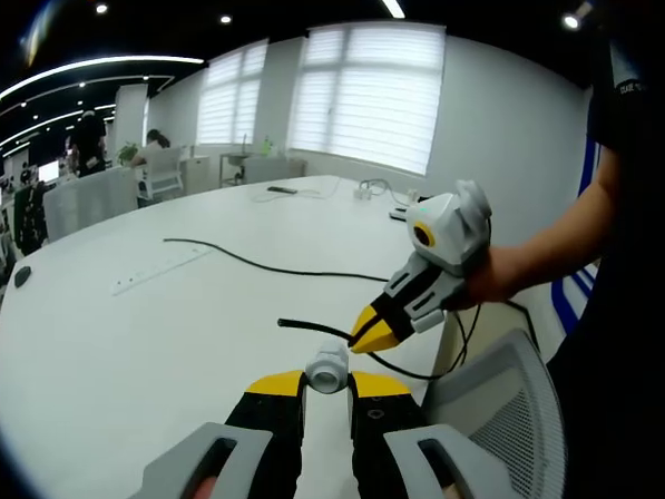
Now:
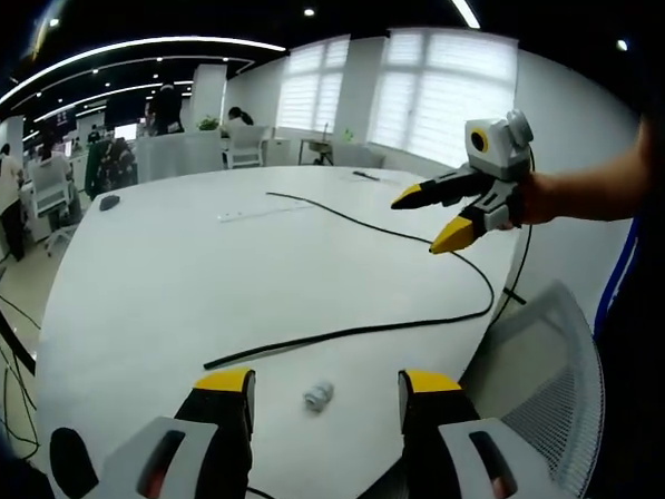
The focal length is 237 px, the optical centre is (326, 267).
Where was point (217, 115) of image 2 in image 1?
[138, 138]
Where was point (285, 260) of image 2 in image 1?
[174, 345]
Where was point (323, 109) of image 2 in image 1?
[242, 120]
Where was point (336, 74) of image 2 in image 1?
[255, 81]
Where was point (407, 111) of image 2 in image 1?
[327, 112]
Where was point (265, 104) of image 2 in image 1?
[186, 120]
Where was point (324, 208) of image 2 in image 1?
[224, 252]
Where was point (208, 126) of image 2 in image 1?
[128, 154]
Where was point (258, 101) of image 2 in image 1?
[179, 118]
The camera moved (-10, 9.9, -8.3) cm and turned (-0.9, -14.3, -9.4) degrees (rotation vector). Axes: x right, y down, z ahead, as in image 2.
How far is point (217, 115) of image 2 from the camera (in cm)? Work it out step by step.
Match in image 1: (138, 138)
Lens distortion: too large to triangulate
Depth ≈ 484.4 cm
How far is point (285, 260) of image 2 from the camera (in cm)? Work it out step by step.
Match in image 1: (174, 345)
Lens distortion: too large to triangulate
Depth ≈ 44.7 cm
